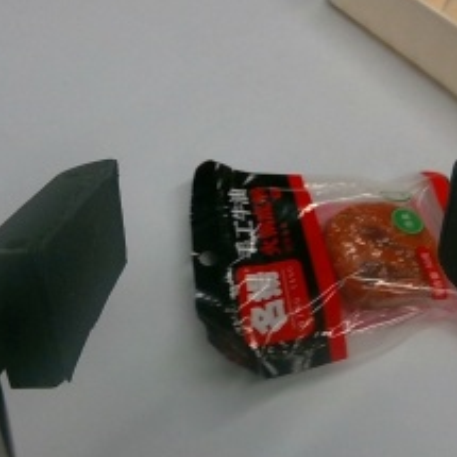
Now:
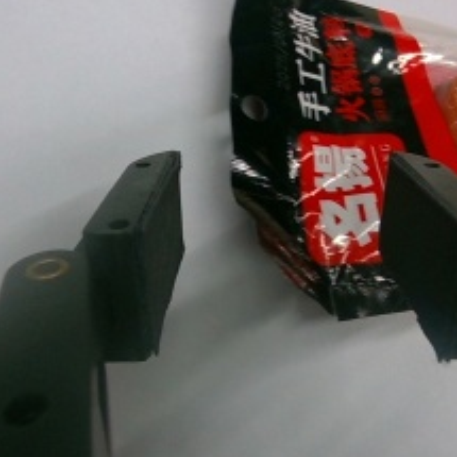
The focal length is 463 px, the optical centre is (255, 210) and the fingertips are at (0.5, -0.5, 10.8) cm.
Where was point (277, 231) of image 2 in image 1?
[224, 333]
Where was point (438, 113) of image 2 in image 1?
[322, 242]
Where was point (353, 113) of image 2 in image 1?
[271, 249]
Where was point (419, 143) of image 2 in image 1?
[309, 263]
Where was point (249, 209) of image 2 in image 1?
[206, 322]
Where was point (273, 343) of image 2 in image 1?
[224, 410]
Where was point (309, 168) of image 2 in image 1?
[244, 289]
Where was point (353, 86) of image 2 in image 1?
[271, 231]
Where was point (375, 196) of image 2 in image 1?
[282, 300]
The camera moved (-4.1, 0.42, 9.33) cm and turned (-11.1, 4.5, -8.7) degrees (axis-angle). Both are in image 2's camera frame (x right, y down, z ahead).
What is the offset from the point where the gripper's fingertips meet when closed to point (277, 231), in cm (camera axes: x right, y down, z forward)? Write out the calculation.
Match in image 1: (224, 333)
Lens distortion: small
Corrected for the turn = (224, 333) rotated by (11.1, -4.5, 8.7) degrees = (178, 233)
Parallax in x = 178 - 277 = -99 px
Pixels from centre = 178 - 255 = -77 px
Depth = (focal length * move right - pixels from centre * move ahead) / parallax = (463 * (-4.1) - (-77) * 9.33) / (-99) = (-1898.3 - (-718.41)) / (-99) = -1179.89 / (-99) = 11.9 cm
Right of the camera = (x - centre x) * depth / focal length = (277 - 255) * 11.9 / 463 = 0.6 cm
Down from the camera = (y - centre y) * depth / focal length = (231 - 210) * 11.9 / 463 = 0.5 cm
Offset = (right, down, depth) - fingertips = (0.6, 0.5, 11.9) - (0.5, -0.5, 10.8) = (0.1, 1.0, 1.1) cm
If I closed now, would that point be between the fingertips? maybe
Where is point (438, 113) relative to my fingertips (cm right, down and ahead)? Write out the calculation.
Match in image 1: (322, 242)
Lens distortion: small
Corrected for the turn = (322, 242) rotated by (11.1, -4.5, 8.7) degrees = (287, 159)
Parallax in x = 287 - 438 = -151 px
Pixels from centre = 287 - 255 = 32 px
Depth = (focal length * move right - pixels from centre * move ahead) / parallax = (463 * (-4.1) - 32 * 9.33) / (-151) = (-1898.3 - 298.56) / (-151) = -2196.86 / (-151) = 14.5 cm
Right of the camera = (x - centre x) * depth / focal length = (438 - 255) * 14.5 / 463 = 5.7 cm
Down from the camera = (y - centre y) * depth / focal length = (113 - 210) * 14.5 / 463 = -3.0 cm
Offset = (right, down, depth) - fingertips = (5.7, -3.0, 14.5) - (0.5, -0.5, 10.8) = (5.2, -2.5, 3.7) cm
If I closed now, would that point be between the fingertips? no
